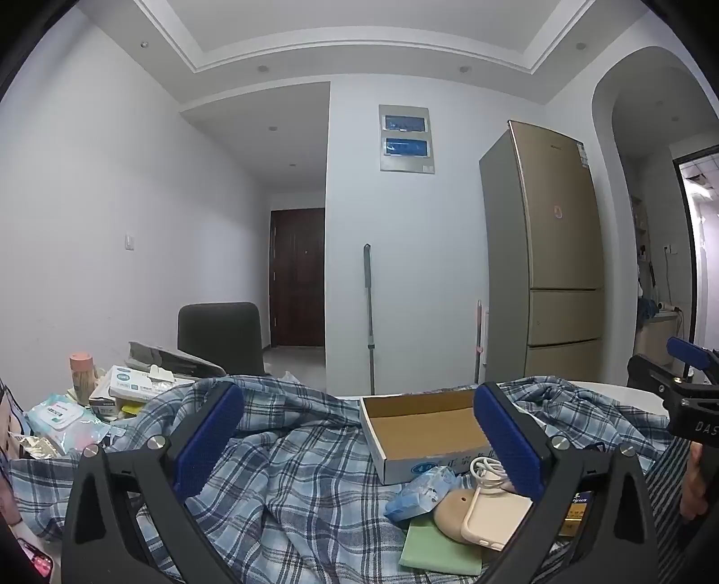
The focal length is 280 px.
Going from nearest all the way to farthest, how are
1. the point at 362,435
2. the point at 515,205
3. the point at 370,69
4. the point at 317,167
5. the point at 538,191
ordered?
the point at 362,435 < the point at 538,191 < the point at 515,205 < the point at 370,69 < the point at 317,167

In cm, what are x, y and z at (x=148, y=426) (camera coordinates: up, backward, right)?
(-14.4, -22.9, -24.8)

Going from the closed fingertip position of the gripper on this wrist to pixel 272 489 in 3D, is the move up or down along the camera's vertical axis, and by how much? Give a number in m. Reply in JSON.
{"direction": "down", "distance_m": 0.171}

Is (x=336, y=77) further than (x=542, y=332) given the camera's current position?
Yes

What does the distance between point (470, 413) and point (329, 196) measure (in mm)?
1393

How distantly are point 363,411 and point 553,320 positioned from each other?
1.069 m

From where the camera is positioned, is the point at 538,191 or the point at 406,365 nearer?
the point at 538,191

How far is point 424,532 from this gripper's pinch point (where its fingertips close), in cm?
18.6

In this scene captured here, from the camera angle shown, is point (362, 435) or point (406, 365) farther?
point (406, 365)

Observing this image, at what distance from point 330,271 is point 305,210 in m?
3.018

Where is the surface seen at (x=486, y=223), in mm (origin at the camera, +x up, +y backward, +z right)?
(474, -1476, 760)

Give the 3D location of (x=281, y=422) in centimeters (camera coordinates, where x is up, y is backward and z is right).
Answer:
(-17.1, -35.7, -11.1)

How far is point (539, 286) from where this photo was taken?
3.321 feet

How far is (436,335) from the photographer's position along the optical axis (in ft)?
5.000

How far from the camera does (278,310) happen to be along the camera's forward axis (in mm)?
4244

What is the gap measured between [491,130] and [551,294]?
1222 mm

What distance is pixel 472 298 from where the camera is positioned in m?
1.513

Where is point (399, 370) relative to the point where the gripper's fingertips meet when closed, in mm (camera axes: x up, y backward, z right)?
(-346, -1398, 226)

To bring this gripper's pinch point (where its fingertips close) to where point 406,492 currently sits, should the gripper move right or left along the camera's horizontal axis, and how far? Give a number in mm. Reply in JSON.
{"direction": "right", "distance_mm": 44}

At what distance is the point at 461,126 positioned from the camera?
4.791ft

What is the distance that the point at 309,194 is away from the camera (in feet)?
13.496

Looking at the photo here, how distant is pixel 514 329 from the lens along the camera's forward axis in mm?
1187

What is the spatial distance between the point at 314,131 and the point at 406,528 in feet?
9.272

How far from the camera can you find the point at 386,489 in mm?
248

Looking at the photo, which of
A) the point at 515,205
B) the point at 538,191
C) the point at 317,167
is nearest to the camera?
the point at 538,191

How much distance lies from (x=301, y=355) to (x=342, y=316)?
2.514 meters

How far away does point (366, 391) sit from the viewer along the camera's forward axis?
60.35 inches
